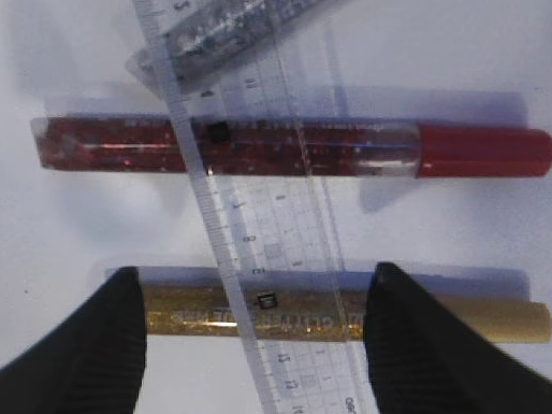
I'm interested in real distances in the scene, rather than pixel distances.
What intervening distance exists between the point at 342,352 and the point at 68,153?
100 mm

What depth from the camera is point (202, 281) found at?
163 millimetres

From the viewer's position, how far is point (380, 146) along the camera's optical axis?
0.437 feet

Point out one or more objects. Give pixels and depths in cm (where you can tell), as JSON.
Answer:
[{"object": "clear ruler", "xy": [256, 243]}, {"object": "red glitter glue pen", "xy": [288, 146], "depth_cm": 13.2}, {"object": "gold glitter glue pen", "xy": [342, 316], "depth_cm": 15.7}]

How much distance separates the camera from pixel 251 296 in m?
0.153

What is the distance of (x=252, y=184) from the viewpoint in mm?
144

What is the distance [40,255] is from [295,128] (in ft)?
0.289

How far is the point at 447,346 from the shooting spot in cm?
8.6

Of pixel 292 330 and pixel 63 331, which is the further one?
pixel 292 330

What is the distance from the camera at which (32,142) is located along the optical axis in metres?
0.144

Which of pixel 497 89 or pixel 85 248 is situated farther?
pixel 85 248

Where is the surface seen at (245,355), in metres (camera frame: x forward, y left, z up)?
(0.175, 0.010, -0.048)

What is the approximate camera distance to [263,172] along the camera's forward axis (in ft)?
0.448

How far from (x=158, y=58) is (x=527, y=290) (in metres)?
0.127

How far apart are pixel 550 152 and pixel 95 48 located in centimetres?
11.8

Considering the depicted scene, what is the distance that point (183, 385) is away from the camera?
181 millimetres

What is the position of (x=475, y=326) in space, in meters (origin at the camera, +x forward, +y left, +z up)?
(0.156, -0.057, -0.034)
